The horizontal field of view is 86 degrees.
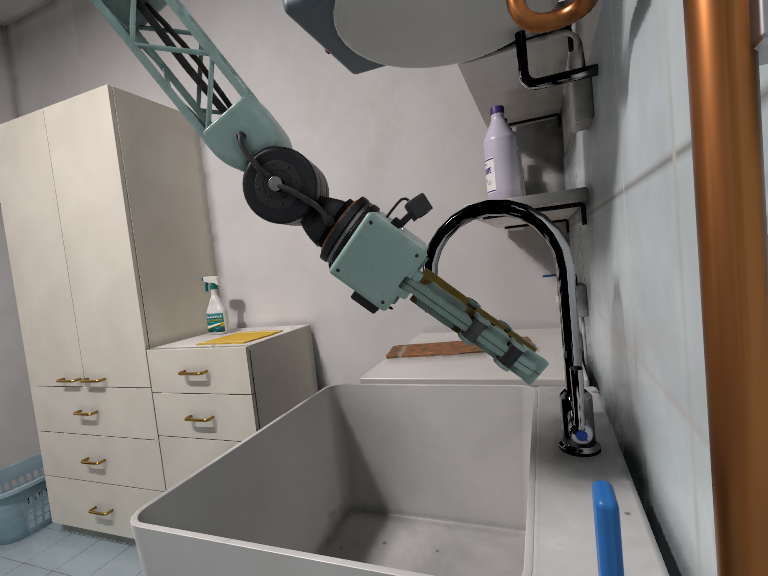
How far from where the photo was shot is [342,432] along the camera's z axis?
1.01 metres

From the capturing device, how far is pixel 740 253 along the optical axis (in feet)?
0.43

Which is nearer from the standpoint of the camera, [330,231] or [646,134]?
[646,134]

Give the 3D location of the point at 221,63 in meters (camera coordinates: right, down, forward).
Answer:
(-0.174, -0.241, 0.442)

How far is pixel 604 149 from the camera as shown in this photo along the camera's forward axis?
593mm

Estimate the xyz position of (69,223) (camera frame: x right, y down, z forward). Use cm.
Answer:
(-134.0, -27.5, 175.7)

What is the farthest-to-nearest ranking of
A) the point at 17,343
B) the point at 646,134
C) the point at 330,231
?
1. the point at 17,343
2. the point at 330,231
3. the point at 646,134

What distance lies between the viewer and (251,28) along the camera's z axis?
1.86 m

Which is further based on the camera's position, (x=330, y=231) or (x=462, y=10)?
(x=462, y=10)

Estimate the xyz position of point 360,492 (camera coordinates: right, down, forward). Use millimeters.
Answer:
(-57, 500, 1008)

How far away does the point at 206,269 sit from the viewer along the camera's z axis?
2000mm

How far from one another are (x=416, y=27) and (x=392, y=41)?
0.04 metres

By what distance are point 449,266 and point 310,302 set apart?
2.181 ft

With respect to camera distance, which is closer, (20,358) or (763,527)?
(763,527)

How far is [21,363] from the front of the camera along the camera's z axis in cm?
241.2

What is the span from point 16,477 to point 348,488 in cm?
233.1

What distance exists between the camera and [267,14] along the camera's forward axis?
6.000 ft

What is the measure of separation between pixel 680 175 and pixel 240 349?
1439 millimetres

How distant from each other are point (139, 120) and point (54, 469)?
1673 mm

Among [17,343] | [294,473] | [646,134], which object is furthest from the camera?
[17,343]

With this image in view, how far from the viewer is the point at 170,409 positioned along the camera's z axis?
1.65 meters

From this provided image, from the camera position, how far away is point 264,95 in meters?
1.87

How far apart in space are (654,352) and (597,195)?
0.38 metres
